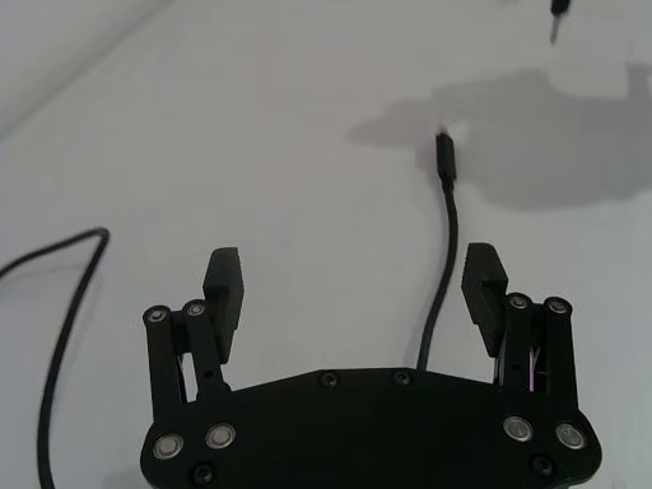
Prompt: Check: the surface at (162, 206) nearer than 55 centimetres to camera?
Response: yes

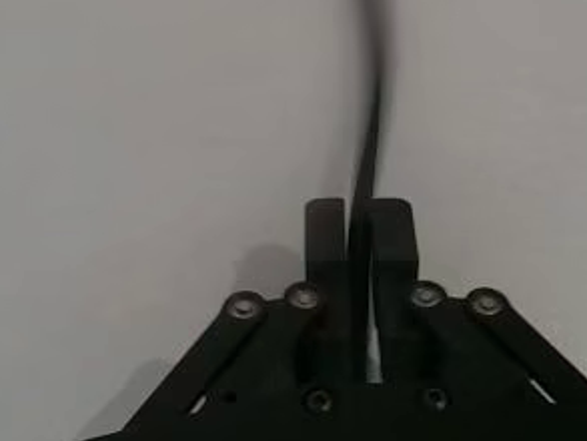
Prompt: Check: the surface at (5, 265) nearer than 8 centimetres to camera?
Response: no

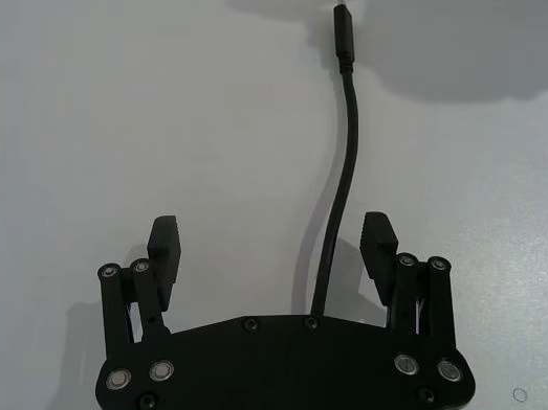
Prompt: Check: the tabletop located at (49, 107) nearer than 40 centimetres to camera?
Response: yes

